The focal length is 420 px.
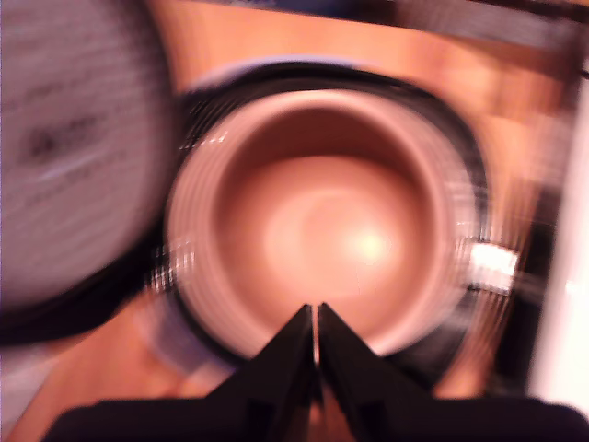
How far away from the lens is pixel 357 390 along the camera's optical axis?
3.19 inches

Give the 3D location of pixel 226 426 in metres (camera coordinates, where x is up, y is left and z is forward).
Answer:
(-0.027, 0.009, 0.054)

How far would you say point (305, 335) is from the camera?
0.353 feet

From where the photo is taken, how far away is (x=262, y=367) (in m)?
0.091

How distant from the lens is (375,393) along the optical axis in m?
0.079

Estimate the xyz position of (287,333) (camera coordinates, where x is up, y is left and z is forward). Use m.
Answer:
(-0.030, 0.003, 0.108)

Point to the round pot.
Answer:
(331, 225)

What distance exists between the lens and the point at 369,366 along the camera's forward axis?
90 millimetres

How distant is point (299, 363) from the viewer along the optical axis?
97mm

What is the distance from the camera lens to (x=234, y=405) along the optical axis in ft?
0.194

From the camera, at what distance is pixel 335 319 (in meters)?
0.117
